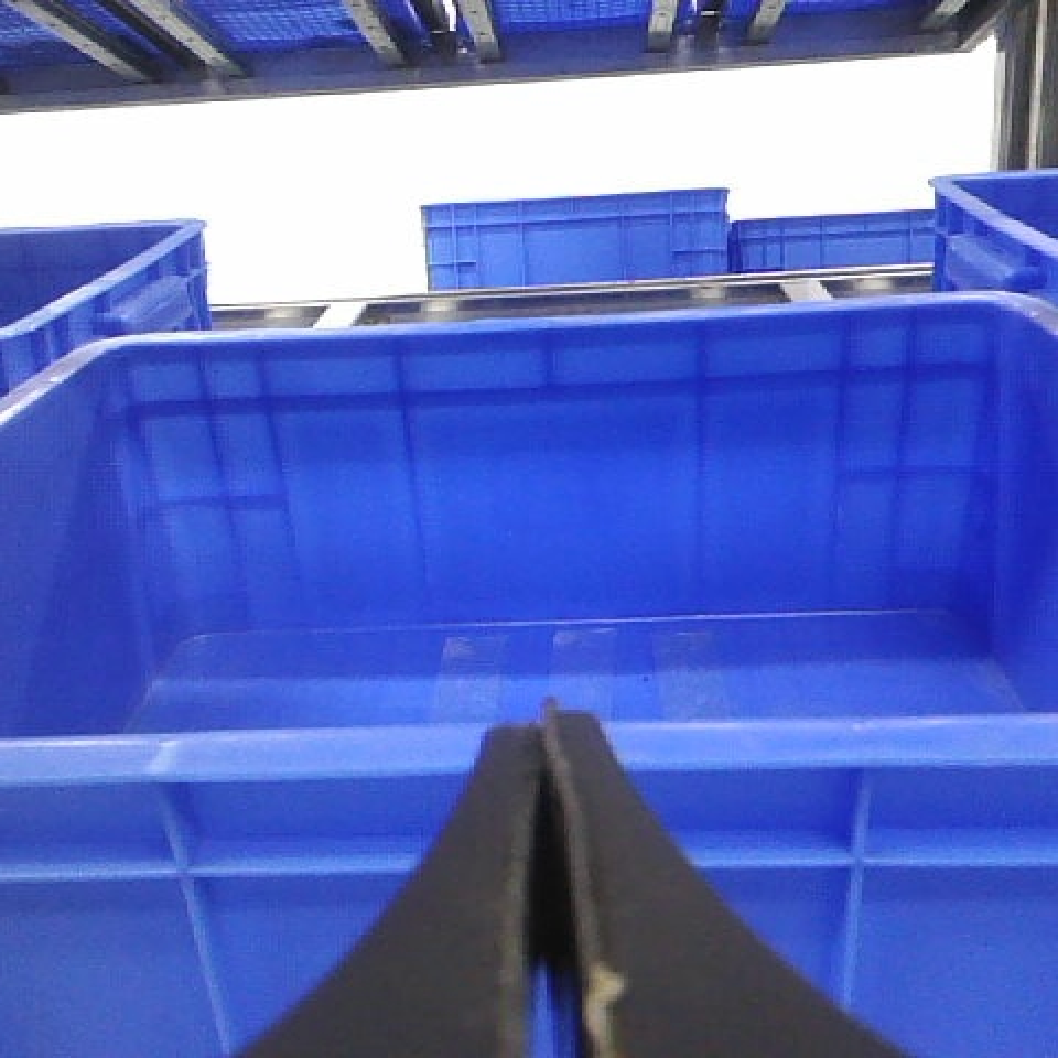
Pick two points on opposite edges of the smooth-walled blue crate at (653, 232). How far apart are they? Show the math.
Actual size ≈ 39.4 cm
Edge pixels: (427, 248), (728, 231)
Apparent size = √((728 − 427)² + (248 − 231)²) = 301 px
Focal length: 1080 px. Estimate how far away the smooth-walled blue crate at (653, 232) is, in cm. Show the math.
Depth = focal length × actual size ÷ apparent size = 1080 × 39.4 ÷ 301 = 141.4 cm
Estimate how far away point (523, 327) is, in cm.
48.3
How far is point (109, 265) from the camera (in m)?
0.808
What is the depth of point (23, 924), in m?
0.235
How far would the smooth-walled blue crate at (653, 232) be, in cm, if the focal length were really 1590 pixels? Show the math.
Depth = focal length × actual size ÷ apparent size = 1590 × 39.4 ÷ 301 = 208.1 cm
